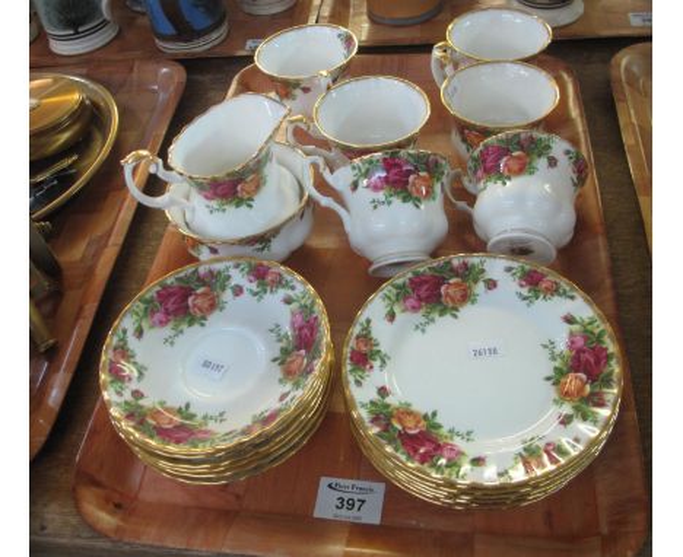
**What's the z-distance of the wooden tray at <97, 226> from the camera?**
70.0 centimetres

